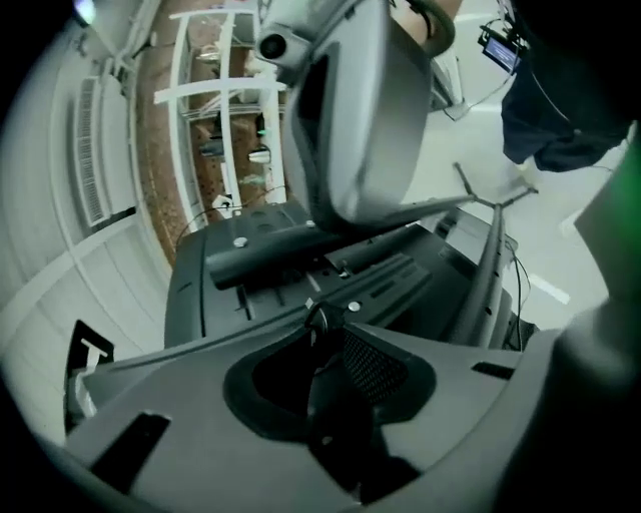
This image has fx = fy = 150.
The nearer to the camera, of the point at (218, 265) and the point at (456, 183), is the point at (218, 265).
From the point at (274, 237) to the point at (378, 305) it is 13.7 centimetres.
Measured from the camera, the farther of the point at (191, 178) and the point at (274, 237) is the point at (191, 178).
From the viewpoint of this photo, the point at (262, 252) is 16.0 centimetres away.
The segment joining the point at (277, 313) and the point at (191, 178) has a length of 199.0 centimetres.
Along the camera's viewing axis, the point at (378, 305) is 15.0 centimetres out.
The point at (277, 313) appears at a camera distance of 13.8 centimetres.
